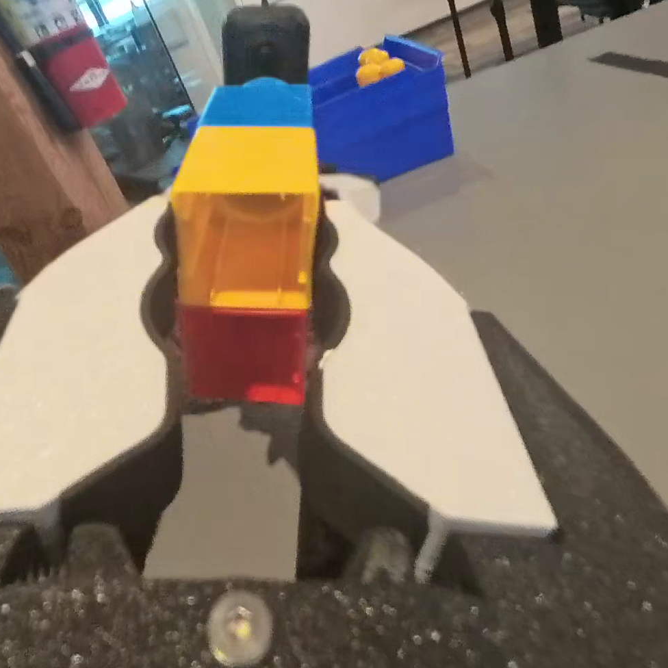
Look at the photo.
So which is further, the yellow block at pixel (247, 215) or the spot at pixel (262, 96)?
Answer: The spot at pixel (262, 96)
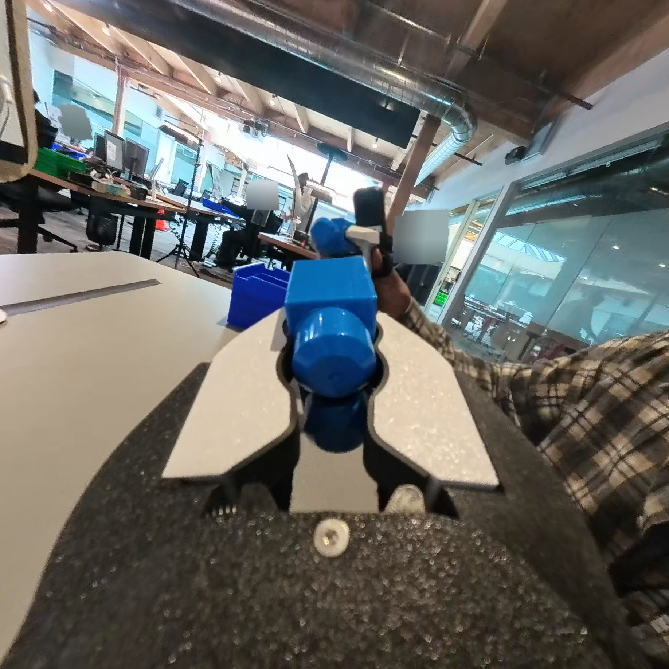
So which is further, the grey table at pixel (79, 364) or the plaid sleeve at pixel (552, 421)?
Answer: The plaid sleeve
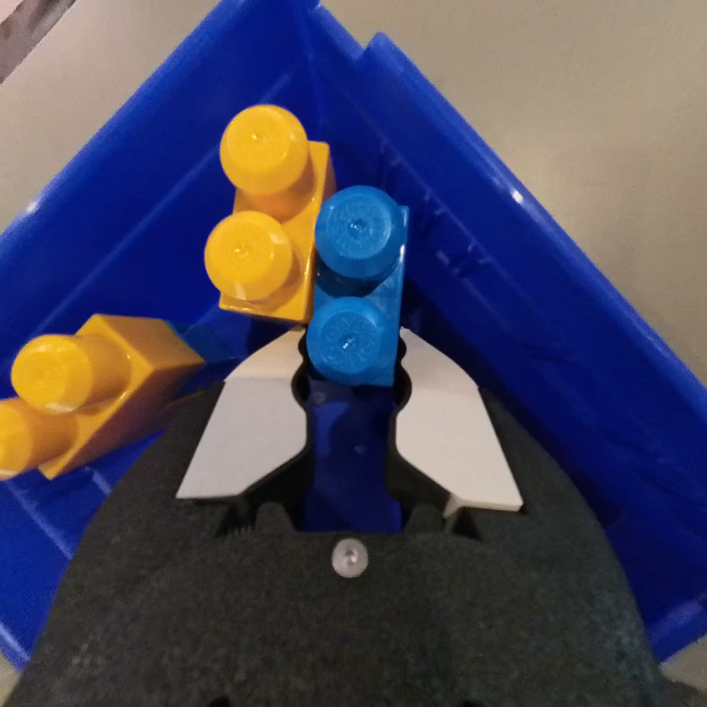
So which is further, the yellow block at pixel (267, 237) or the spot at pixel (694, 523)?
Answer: The spot at pixel (694, 523)
